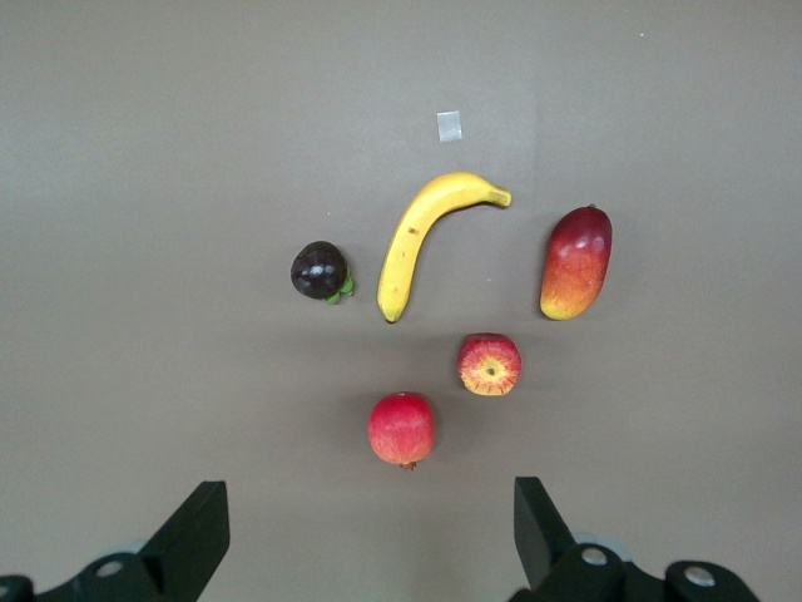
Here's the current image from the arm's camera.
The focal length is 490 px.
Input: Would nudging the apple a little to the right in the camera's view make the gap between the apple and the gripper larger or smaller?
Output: larger
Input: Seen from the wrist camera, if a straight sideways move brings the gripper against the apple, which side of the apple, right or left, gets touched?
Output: left
